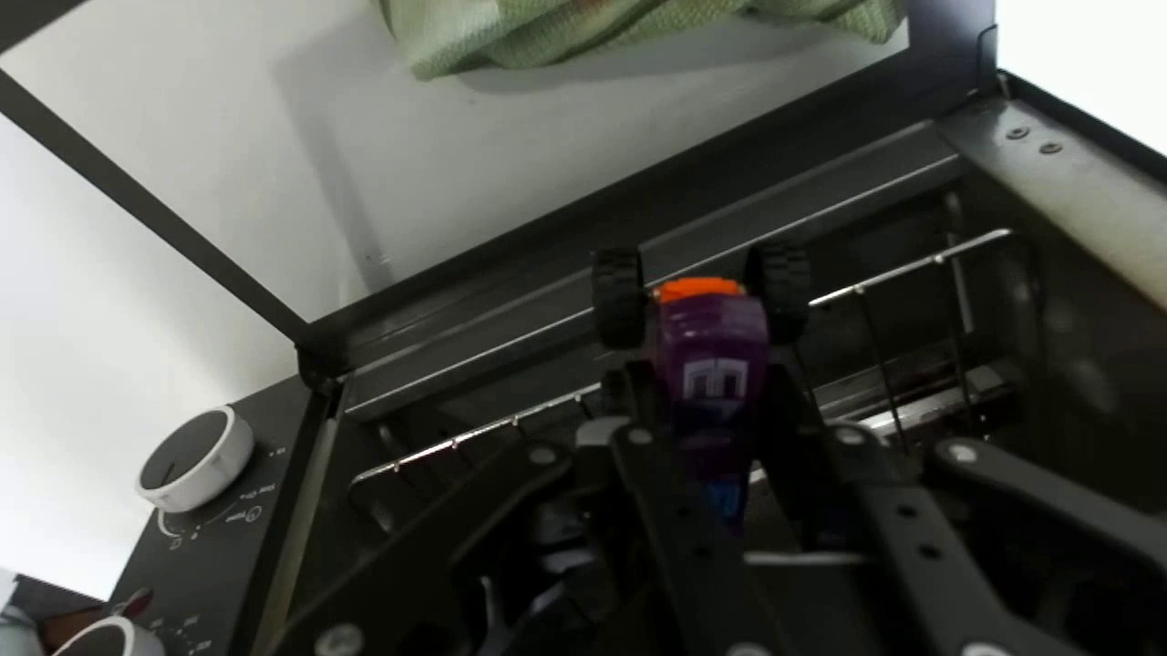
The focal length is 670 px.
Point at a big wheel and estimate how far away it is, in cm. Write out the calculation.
Location: (617, 299)
Edge pixels: (591, 302), (648, 295)
Size in pixels = √((648 - 591)² + (302 - 295)²) = 57 px
Physical size ≈ 1.4 cm
Depth = focal length × physical size / size in pixels = 670 × 1.4 / 57 = 16.5 cm
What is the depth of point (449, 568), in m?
0.092
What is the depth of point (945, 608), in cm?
7.6
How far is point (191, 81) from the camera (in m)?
0.222
